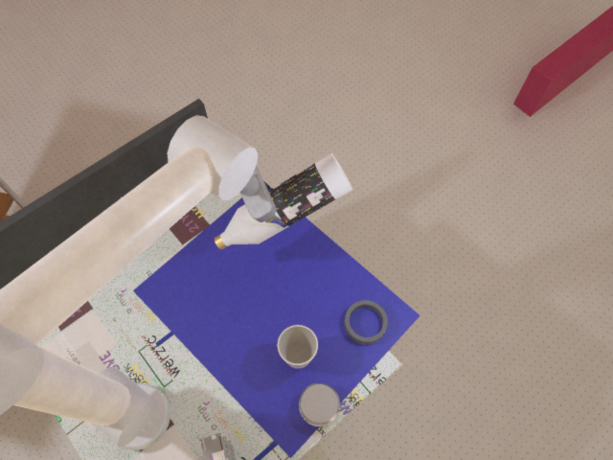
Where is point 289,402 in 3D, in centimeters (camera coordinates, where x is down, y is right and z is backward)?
(36.8, -3.6, -116.9)

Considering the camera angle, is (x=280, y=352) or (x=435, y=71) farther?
(x=435, y=71)

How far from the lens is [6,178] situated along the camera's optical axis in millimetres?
2190

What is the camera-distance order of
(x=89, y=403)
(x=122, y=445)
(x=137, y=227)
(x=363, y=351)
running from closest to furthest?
(x=137, y=227) < (x=89, y=403) < (x=122, y=445) < (x=363, y=351)

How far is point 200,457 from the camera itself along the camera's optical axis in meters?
1.12

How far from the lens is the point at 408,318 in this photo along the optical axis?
4.105ft

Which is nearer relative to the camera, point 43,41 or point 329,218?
point 329,218

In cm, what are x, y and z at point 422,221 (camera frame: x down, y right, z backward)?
(-3.1, 44.6, -210.3)

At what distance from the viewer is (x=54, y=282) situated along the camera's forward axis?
64.2cm

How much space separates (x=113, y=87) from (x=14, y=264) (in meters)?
1.39

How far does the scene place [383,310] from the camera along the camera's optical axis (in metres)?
1.24

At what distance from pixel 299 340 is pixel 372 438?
2.388 feet

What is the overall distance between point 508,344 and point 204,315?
1.14 meters

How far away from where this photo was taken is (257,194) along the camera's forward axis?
1.02 metres

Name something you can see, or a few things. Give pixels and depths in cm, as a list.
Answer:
- bottle (290,202): 112.0 cm

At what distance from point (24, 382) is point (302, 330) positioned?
0.63 metres

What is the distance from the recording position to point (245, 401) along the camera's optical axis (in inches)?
46.11

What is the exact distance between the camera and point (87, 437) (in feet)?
3.74
